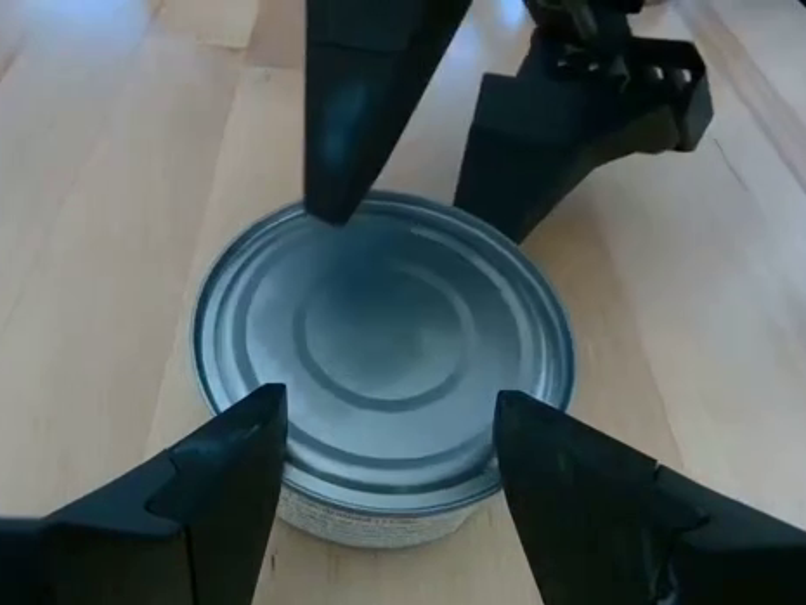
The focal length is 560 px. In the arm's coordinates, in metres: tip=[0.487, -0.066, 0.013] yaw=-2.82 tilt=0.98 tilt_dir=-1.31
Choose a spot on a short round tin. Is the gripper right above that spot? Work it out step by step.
Short round tin: at (390, 312)
Spot straight below the gripper: (391, 415)
Gap right in the image ≈ 0.002 m
Gap up in the image ≈ 0.025 m
Image right, in the arm's axes = (cos(yaw), sin(yaw)) = (cos(-2.82), sin(-2.82)) = (-0.949, -0.316)
Image up, in the arm's axes = (-sin(yaw), cos(yaw)) = (0.316, -0.949)
Move = gap right × image right + gap up × image up = 0.002 × (-0.949, -0.316) + 0.025 × (0.316, -0.949) = (0.006, -0.024) m
Goal = tip + move = (0.487, -0.066) + (0.006, -0.024) = (0.493, -0.090) m
Length of the move = √(0.006² + (-0.024)²) = 0.025 m
Lined up (within 0.02 m)? 0.025 ≥ 0.02, so no
